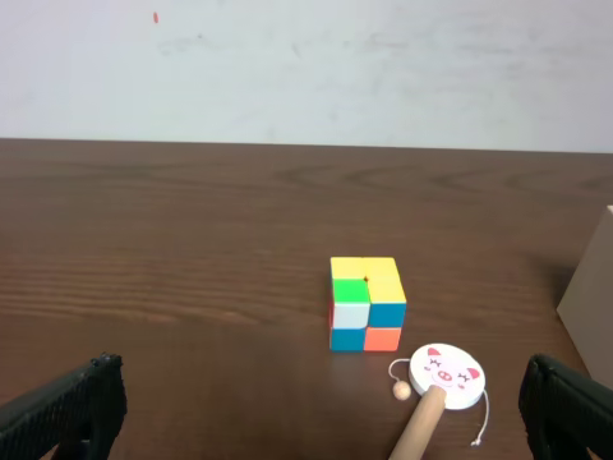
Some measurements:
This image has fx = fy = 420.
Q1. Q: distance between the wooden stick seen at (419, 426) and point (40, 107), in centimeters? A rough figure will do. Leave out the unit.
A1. 65

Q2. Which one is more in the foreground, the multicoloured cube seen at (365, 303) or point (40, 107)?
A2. multicoloured cube seen at (365, 303)

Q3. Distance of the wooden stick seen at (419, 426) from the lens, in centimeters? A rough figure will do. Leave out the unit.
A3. 24

